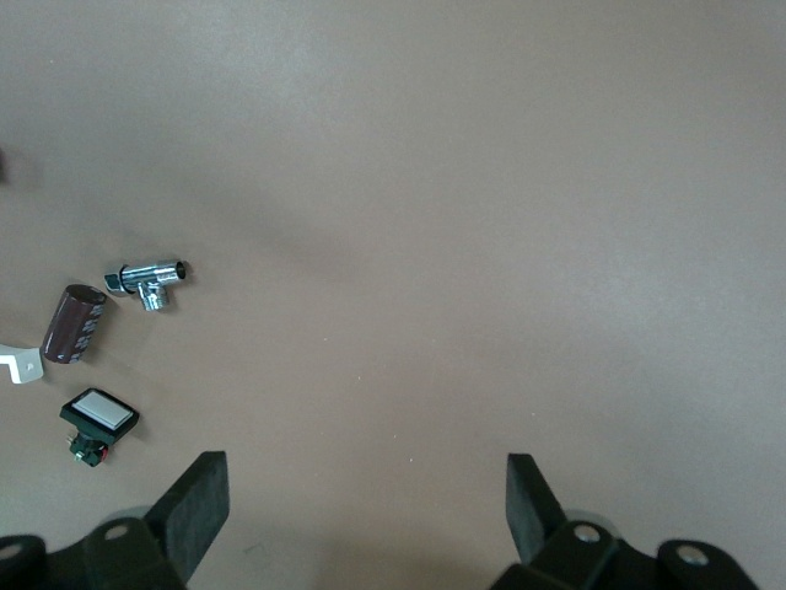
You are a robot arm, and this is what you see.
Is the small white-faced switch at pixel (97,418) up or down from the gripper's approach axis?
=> down
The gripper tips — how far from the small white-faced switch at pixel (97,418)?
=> 12.9 inches
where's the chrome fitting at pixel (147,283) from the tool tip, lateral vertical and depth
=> left 7.3 inches, then up 2.2 inches, then forward 8.4 inches
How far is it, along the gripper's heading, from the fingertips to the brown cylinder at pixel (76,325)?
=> 8.5 inches
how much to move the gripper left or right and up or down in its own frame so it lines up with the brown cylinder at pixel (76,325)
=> left 9.7 inches, then up 0.9 inches
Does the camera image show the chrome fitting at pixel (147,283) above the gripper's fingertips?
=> yes
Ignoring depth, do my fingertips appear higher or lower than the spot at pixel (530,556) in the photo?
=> higher
